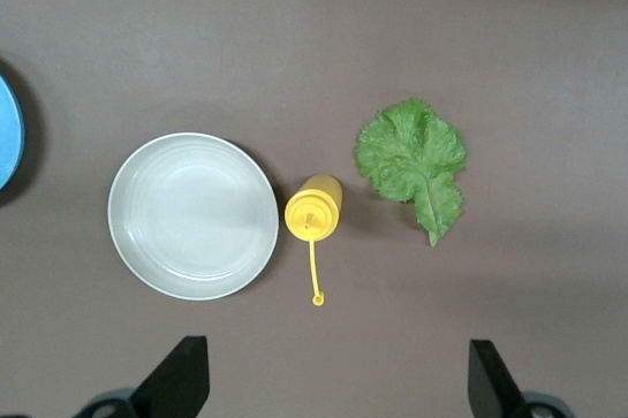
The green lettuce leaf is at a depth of 51.2 centimeters.
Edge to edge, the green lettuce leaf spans 14.4 centimeters.
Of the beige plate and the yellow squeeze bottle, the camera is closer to the yellow squeeze bottle.
